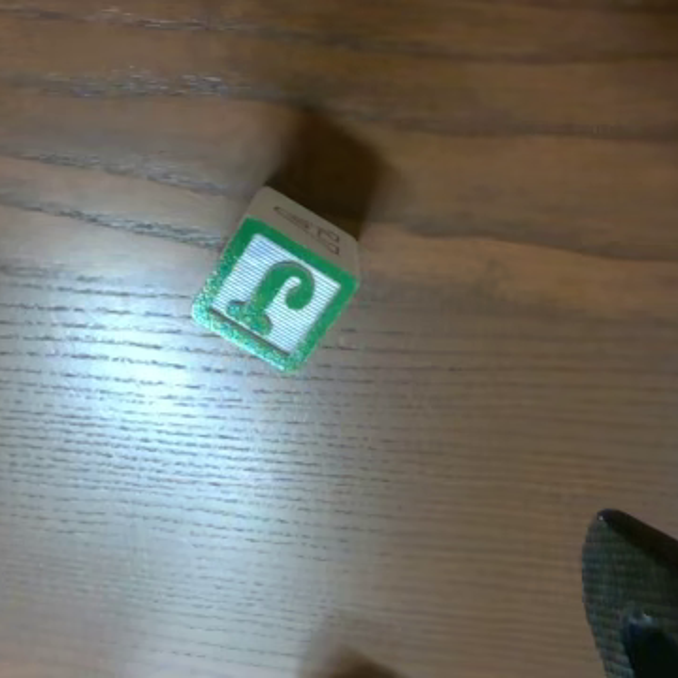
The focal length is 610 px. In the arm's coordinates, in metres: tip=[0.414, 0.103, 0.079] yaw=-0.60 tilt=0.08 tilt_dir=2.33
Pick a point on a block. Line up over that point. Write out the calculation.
Block: pixel (283, 283)
Spot straight below the gripper: (296, 382)
Offset right in the image ≈ -0.004 m
Offset up in the image ≈ 0.026 m
Image right, in the arm's axes = (cos(yaw), sin(yaw)) = (cos(-0.60), sin(-0.60)) = (0.825, -0.565)
Image up, in the arm's axes = (-sin(yaw), cos(yaw)) = (0.565, 0.825)
Move = offset right × image right + offset up × image up = -0.004 × (0.825, -0.565) + 0.026 × (0.565, 0.825) = (0.011, 0.024) m
Target = tip + move = (0.414, 0.103) + (0.011, 0.024) = (0.425, 0.127) m
Distance to move = √(0.011² + 0.024²) = 0.026 m
Lined up before moving (within 0.02 m)? 0.026 ≥ 0.02, so no
